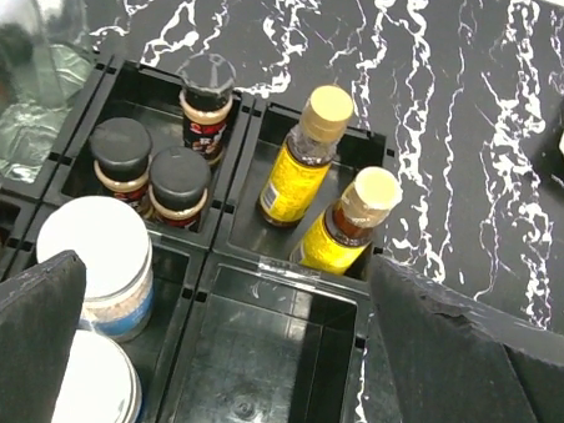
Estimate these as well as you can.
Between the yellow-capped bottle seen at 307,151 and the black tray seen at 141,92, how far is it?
19.3 centimeters
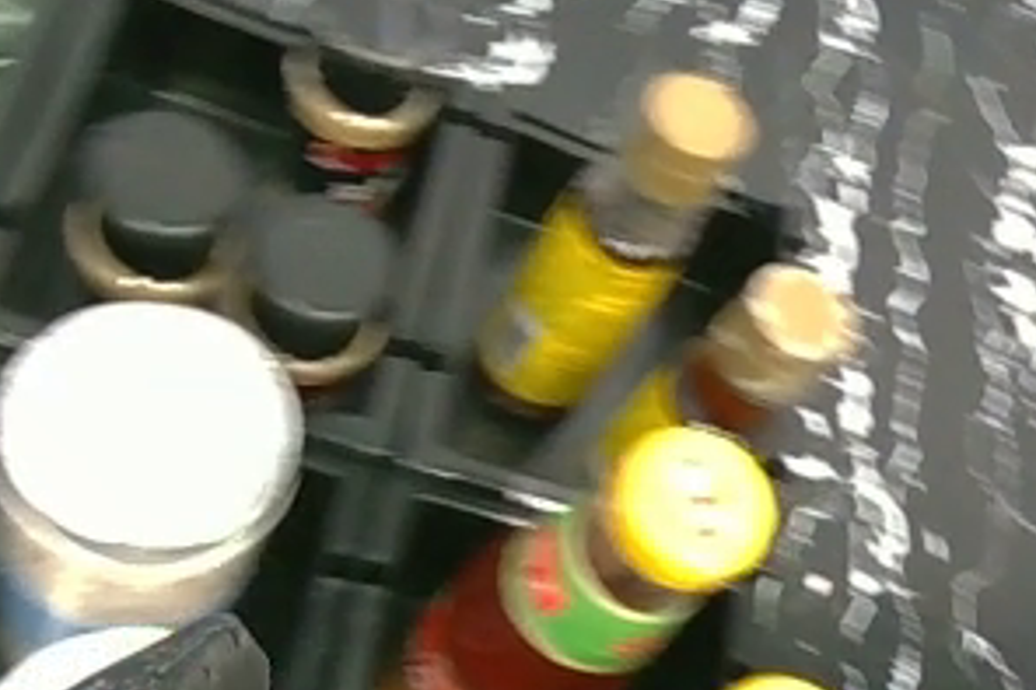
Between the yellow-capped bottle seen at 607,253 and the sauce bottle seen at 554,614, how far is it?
13.1 centimeters
